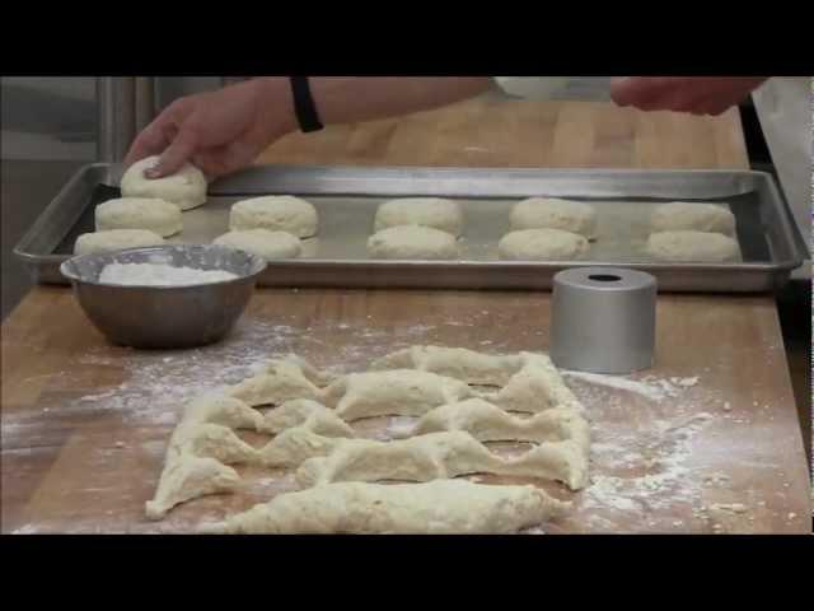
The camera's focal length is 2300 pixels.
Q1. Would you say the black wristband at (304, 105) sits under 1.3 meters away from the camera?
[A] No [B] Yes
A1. A

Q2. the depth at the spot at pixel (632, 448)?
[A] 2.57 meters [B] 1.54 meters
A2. B

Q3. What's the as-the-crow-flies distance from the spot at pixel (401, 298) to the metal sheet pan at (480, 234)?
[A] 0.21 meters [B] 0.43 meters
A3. A

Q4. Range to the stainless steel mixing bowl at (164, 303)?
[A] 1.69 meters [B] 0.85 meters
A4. A

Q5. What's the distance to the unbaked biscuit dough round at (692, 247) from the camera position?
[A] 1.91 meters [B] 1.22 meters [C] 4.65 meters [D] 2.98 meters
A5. A

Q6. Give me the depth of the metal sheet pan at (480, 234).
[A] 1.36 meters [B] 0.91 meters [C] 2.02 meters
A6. C

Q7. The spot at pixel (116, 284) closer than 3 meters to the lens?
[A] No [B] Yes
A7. B

